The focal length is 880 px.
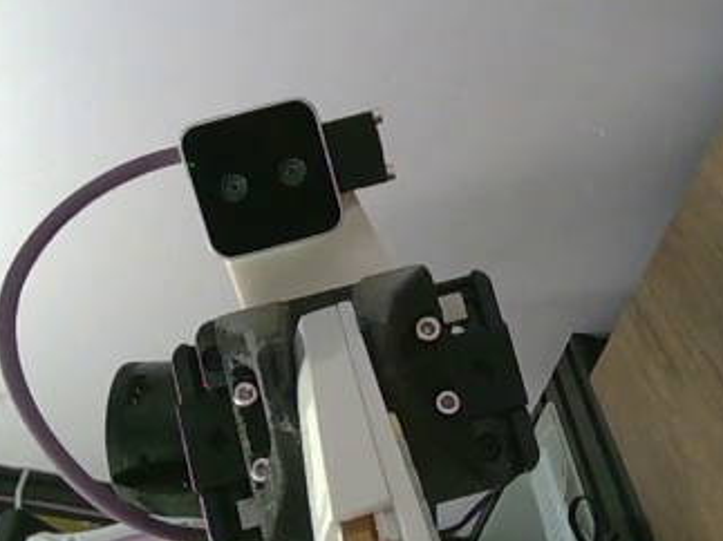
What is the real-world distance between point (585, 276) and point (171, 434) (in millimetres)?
518

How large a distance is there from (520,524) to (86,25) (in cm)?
55.6

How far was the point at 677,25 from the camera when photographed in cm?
64.6

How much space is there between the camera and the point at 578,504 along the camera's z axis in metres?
0.682

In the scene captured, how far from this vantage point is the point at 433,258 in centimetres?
74.8

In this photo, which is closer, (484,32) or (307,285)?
(307,285)

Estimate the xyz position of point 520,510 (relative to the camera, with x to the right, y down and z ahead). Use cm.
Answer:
(15.0, 22.6, 80.3)

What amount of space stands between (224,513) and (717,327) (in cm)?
41.6

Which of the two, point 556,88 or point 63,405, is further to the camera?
point 63,405

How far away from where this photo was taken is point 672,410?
59.1 centimetres

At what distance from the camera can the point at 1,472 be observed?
2.808 feet

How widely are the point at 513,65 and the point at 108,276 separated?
14.33 inches

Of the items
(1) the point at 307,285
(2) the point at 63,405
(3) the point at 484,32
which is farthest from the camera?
(2) the point at 63,405

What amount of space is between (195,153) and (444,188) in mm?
466

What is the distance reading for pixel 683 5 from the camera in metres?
0.638

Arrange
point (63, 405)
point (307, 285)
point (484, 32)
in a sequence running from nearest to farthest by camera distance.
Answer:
point (307, 285) → point (484, 32) → point (63, 405)

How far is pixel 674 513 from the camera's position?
56.0 cm

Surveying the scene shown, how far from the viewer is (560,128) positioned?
0.687 m

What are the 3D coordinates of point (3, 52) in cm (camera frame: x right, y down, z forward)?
(-24.9, -15.2, 63.1)

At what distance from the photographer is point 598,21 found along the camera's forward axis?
0.642 m

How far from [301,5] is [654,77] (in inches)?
10.74

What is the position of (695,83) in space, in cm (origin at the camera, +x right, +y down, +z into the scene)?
(25.9, -14.4, 66.9)

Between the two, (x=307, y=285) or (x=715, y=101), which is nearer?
(x=307, y=285)
